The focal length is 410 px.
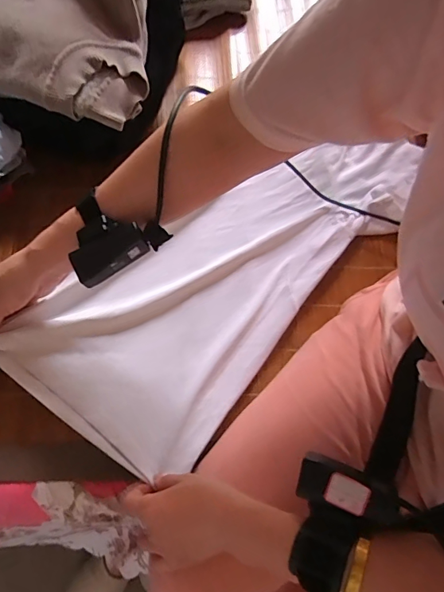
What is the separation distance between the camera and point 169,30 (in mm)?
617

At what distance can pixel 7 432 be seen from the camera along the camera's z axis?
1.363 ft

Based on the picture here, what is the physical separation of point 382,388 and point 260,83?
275mm

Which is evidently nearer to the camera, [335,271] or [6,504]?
[6,504]

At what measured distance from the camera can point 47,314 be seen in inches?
17.97

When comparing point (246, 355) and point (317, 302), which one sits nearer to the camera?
point (246, 355)

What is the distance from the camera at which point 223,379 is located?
477 millimetres

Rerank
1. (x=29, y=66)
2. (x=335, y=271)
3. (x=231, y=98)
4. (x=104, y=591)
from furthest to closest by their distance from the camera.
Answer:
(x=104, y=591) > (x=335, y=271) > (x=29, y=66) > (x=231, y=98)

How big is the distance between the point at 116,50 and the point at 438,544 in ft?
1.983

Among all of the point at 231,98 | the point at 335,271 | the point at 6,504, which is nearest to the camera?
the point at 231,98

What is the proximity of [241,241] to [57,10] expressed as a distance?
0.365 metres

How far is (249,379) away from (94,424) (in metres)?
0.186

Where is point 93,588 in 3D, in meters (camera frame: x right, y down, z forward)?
(-0.243, 0.555, 0.683)

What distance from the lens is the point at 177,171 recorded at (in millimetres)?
357

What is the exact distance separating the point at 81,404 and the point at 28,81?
0.385 metres

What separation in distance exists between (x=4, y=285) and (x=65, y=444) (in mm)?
189

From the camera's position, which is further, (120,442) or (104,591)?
(104,591)

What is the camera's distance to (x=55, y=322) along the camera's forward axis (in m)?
0.443

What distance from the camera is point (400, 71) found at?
10.37 inches

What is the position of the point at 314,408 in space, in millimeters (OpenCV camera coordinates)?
(84, 113, 388)

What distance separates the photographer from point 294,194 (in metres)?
0.611

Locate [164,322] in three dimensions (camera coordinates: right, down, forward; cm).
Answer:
(-7.6, 4.0, 49.7)

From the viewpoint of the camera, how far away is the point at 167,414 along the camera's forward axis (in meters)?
0.440
